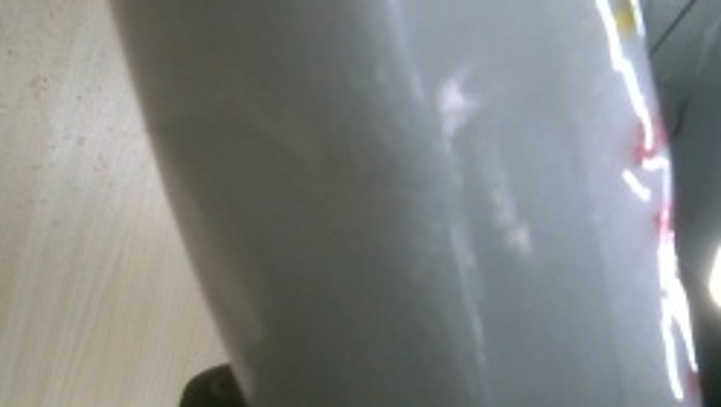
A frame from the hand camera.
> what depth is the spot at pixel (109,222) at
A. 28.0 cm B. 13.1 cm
A.
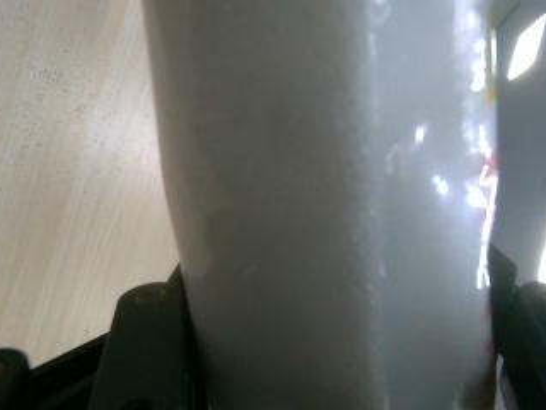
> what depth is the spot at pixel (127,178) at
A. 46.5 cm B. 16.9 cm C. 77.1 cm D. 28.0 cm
D.
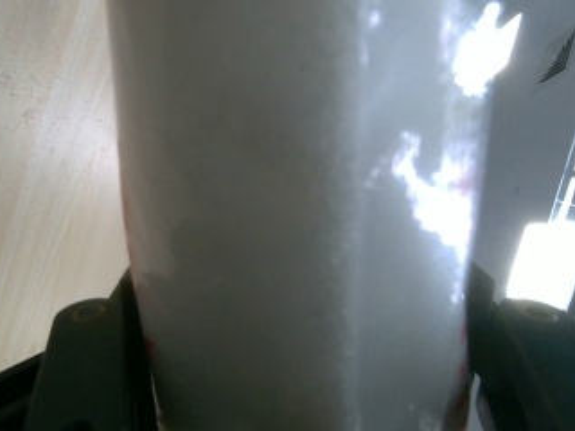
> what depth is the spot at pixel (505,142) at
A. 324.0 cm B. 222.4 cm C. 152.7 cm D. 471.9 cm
B.
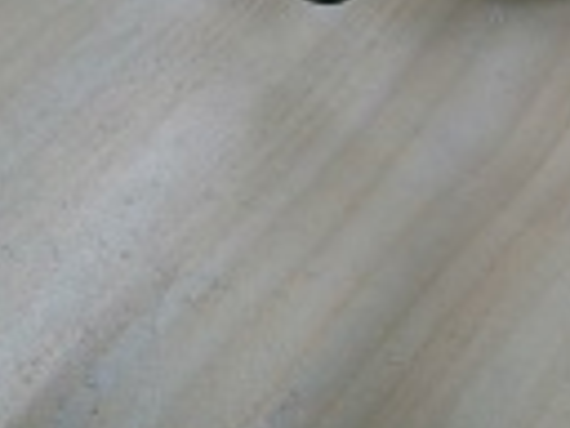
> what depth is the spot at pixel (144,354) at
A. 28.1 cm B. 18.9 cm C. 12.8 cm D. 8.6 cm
C.
